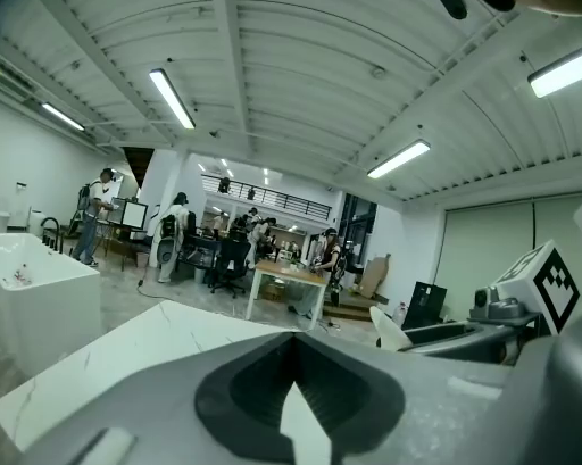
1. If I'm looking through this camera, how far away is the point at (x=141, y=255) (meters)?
2.64 metres.
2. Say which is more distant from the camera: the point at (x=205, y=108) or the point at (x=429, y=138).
The point at (x=205, y=108).
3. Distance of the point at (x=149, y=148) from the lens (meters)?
3.29 metres.
